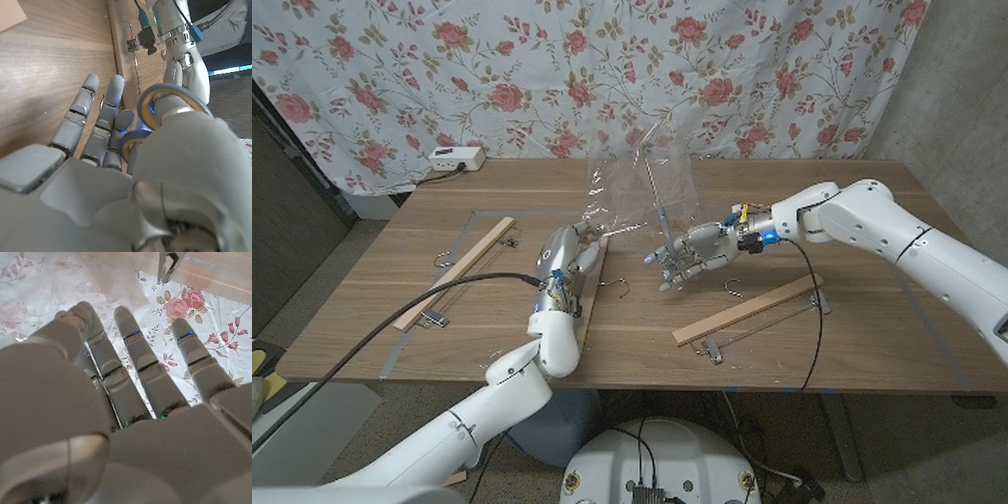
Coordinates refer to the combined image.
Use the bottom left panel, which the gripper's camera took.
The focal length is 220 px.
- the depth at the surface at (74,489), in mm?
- 49 millimetres.
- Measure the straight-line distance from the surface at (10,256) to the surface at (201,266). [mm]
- 516 millimetres.
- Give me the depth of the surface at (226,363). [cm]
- 61.3 centimetres.
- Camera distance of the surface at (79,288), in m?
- 0.580 metres.
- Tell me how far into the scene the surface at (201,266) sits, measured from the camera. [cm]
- 32.5 centimetres.
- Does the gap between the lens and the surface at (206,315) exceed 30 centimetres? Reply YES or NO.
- YES.
